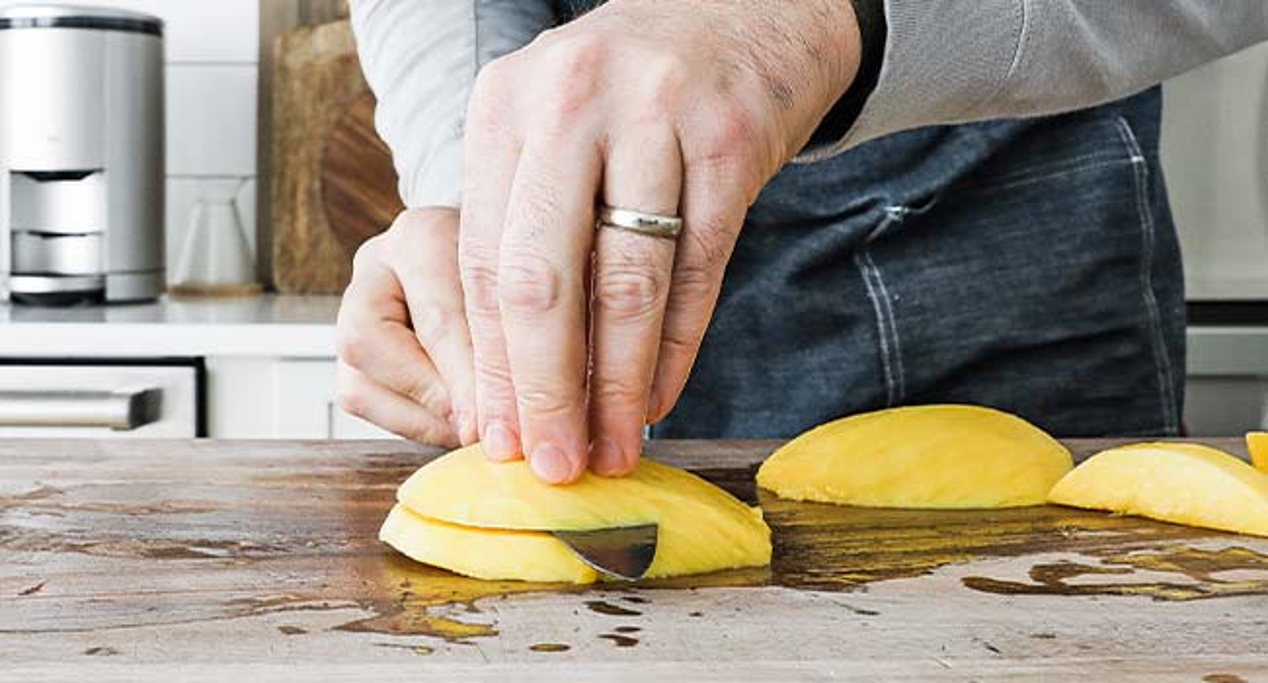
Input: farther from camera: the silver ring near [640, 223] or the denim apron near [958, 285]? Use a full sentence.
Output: Out of the silver ring near [640, 223] and the denim apron near [958, 285], the one further from the camera is the denim apron.
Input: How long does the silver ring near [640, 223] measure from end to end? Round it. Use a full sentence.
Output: In the real world, the longest dimension of the silver ring near [640, 223] is about 2 cm.
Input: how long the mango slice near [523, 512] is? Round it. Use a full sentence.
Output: The span of the mango slice near [523, 512] along its longest direction is 10 cm.
